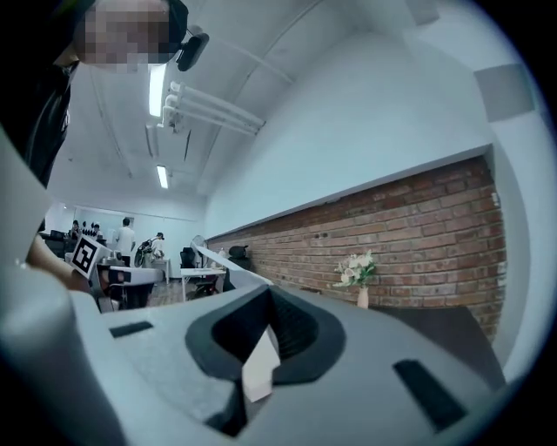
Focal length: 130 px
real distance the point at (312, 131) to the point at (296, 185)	0.48 m.
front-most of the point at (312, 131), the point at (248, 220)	The point at (312, 131).
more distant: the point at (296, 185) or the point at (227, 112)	The point at (227, 112).
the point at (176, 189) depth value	4.19 m.
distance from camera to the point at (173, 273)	3.68 m.
